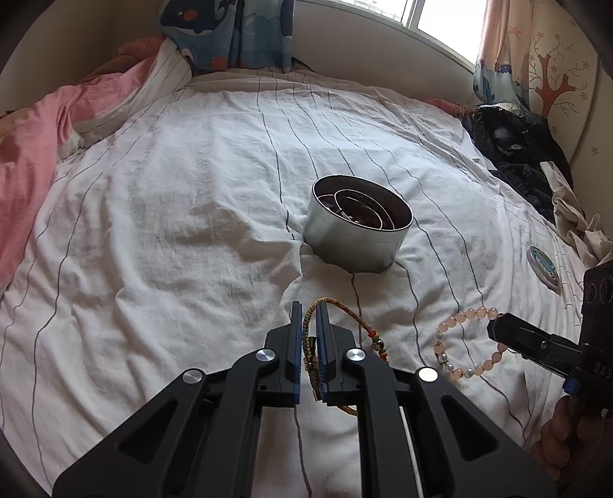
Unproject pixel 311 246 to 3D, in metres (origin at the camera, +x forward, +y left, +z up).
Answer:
(0.210, -0.006, 0.004)

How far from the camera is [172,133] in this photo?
0.320m

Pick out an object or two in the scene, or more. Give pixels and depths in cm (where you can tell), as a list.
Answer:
- creased matt cotton sheet (172,215): 18.5 cm
- rough braided cord (347,312)

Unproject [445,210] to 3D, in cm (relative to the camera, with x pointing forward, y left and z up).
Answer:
(28.7, -19.9, 5.6)

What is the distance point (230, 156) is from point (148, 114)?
1.152 ft

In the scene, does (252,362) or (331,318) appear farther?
(331,318)

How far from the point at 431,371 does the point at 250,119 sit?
49.2cm

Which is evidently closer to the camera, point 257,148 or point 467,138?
point 257,148

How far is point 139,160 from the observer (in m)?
0.236

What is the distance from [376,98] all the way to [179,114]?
67.4 centimetres

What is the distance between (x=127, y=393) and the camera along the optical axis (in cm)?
8.9

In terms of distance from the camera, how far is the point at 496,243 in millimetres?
268

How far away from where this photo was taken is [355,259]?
0.195 meters

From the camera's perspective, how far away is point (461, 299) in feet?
0.647

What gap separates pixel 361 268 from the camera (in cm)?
19.9

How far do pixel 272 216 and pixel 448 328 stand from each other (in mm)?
191

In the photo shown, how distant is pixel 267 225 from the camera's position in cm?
20.9

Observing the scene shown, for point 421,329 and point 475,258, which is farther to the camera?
point 475,258
